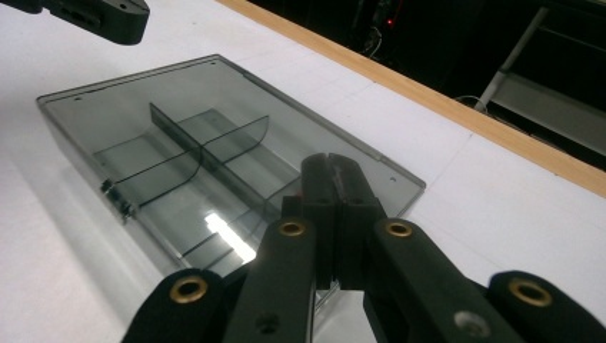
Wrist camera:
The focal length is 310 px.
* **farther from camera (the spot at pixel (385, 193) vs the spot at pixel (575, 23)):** spot at pixel (575, 23)
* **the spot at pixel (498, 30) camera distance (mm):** 1294
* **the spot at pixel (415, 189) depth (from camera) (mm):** 172
